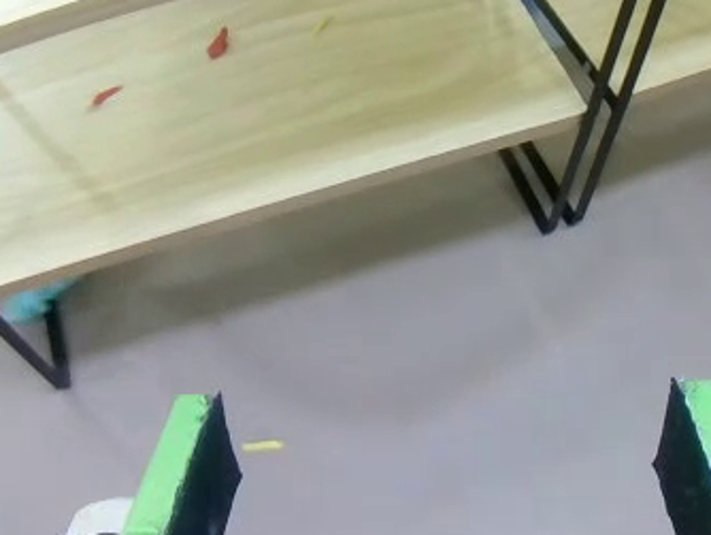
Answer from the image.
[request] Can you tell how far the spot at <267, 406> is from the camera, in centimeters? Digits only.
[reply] 55.4
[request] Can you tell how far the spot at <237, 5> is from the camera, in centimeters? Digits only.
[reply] 51.2
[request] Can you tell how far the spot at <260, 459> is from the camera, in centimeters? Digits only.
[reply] 53.7
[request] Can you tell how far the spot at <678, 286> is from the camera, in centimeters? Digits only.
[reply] 58.2
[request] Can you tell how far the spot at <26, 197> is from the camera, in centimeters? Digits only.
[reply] 44.7
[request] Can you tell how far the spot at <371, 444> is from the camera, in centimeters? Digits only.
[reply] 53.9
